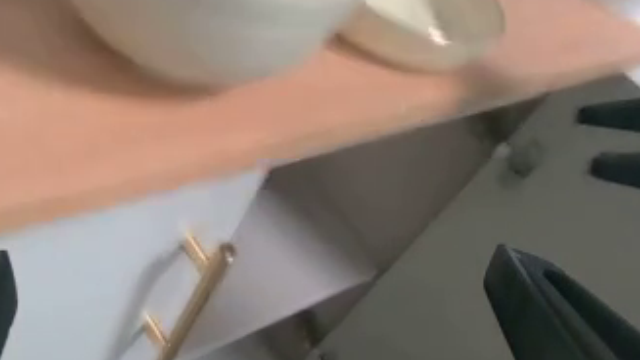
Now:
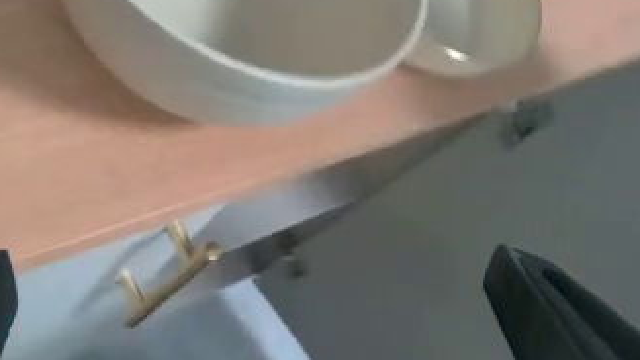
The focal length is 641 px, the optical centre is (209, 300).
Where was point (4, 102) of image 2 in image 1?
[13, 78]
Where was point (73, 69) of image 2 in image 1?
[73, 58]
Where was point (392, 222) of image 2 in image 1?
[413, 293]
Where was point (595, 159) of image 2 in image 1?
[597, 188]
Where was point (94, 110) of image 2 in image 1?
[94, 85]
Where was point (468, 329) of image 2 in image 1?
out of view
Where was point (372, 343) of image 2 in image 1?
out of view
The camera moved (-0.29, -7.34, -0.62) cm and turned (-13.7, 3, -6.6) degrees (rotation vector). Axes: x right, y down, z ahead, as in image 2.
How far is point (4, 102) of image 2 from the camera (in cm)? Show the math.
Same point in image 1: (13, 78)
Lens distortion: small
With the camera's turn undone = (13, 78) rotated by (13.7, -3, 6.6) degrees = (-12, -147)
Disparity in y = -147 − 102 = -249 px
Pixels from centre = -147 − 300 = -447 px
Depth = (focal length × move down − pixels from centre × move ahead) ÷ disparity = (641 × (-7.34) − (-447) × (-0.62)) ÷ (-249) = (-4704.94 − 277.14) ÷ (-249) = -4982.08 ÷ (-249) = 20.0 cm
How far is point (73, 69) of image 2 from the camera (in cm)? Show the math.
Same point in image 1: (73, 58)
Lens distortion: small
With the camera's turn undone = (73, 58) rotated by (13.7, -3, 6.6) degrees = (59, -162)
Disparity in y = -162 − 69 = -231 px
Pixels from centre = -162 − 300 = -462 px
Depth = (focal length × move down − pixels from centre × move ahead) ÷ disparity = (641 × (-7.34) − (-462) × (-0.62)) ÷ (-231) = (-4704.94 − 286.44) ÷ (-231) = -4991.38 ÷ (-231) = 21.6 cm
